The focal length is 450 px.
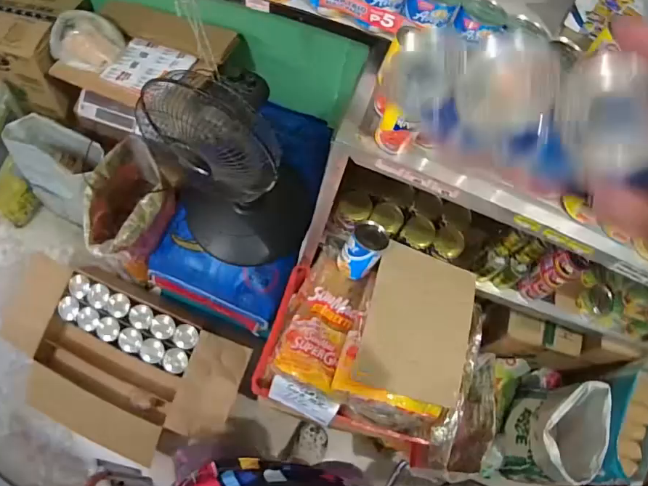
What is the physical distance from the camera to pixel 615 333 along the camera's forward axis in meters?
0.971

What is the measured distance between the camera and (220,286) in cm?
120.6

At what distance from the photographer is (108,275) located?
57.03 inches

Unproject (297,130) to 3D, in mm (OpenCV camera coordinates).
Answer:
(-69, -297, 1158)

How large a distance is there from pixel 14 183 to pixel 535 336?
1.669 meters

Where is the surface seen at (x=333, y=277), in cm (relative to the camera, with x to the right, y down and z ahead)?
(1.8, 7.0, 91.5)

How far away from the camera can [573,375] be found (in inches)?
45.40

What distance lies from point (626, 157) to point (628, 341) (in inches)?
41.99

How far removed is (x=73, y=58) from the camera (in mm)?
1023

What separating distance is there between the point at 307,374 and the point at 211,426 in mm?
510

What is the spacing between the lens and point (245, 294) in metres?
1.188

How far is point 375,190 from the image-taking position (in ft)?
3.149

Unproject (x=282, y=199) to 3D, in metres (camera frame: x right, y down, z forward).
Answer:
(-0.111, -0.116, 1.202)

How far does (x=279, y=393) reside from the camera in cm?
88.7

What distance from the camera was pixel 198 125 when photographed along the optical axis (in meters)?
0.711
